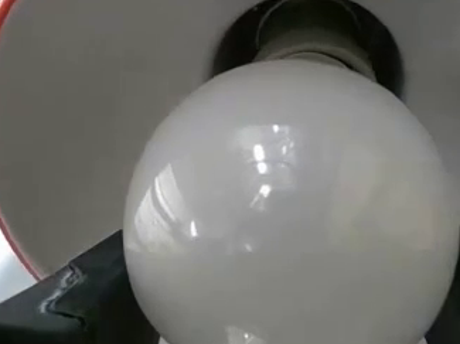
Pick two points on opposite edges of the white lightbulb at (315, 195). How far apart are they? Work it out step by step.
Real size: about 5.4 cm
Opposite edges: (140, 306), (423, 128)
Apparent size = sqrt((423 - 140)^2 + (306 - 128)^2) = 334 px
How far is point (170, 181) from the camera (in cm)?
6.9
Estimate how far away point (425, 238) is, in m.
0.068
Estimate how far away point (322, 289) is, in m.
0.064
